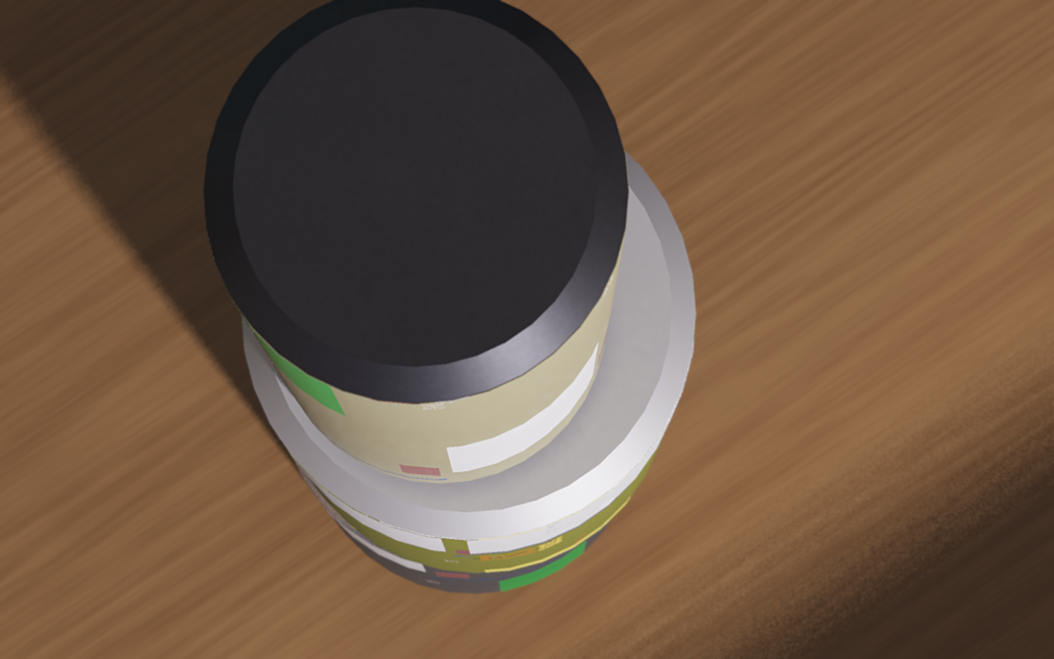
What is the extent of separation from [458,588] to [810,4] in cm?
15.8

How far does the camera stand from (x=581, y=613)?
0.777m

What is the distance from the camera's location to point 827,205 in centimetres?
78.8

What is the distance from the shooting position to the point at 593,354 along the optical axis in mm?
499

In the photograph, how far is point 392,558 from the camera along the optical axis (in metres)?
0.695

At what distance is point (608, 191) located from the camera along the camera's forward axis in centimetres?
43.1

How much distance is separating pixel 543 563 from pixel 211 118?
144 millimetres

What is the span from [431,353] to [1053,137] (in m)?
0.388

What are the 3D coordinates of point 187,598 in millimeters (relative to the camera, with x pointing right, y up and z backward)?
(-76, -60, -777)

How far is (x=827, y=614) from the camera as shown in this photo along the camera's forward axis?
777 mm

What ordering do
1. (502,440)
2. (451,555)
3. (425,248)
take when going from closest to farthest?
(425,248) → (502,440) → (451,555)

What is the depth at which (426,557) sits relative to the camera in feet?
2.071

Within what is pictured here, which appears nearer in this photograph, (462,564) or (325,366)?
(325,366)

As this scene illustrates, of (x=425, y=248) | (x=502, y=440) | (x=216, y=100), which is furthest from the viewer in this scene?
(x=216, y=100)

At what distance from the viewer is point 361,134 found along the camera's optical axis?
431mm

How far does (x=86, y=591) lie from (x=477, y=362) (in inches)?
14.39

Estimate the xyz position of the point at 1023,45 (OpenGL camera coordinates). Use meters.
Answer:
(0.113, 0.065, -0.793)

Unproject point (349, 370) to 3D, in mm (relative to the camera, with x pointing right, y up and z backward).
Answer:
(-22, -5, -429)

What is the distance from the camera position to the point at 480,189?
0.430 metres

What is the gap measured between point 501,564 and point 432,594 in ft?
0.450

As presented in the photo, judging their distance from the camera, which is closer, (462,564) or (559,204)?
(559,204)

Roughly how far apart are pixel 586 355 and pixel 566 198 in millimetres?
57

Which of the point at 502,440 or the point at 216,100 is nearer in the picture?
the point at 502,440
